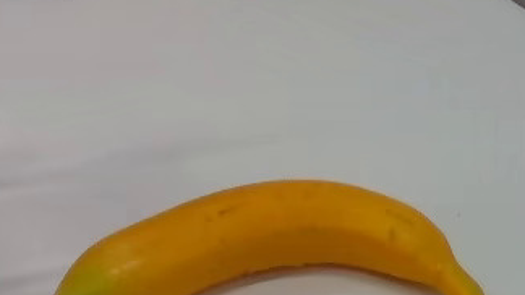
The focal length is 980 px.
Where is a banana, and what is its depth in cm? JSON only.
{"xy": [263, 243], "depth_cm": 46.0}
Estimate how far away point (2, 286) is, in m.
0.447
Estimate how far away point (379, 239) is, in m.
0.472
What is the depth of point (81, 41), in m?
0.635
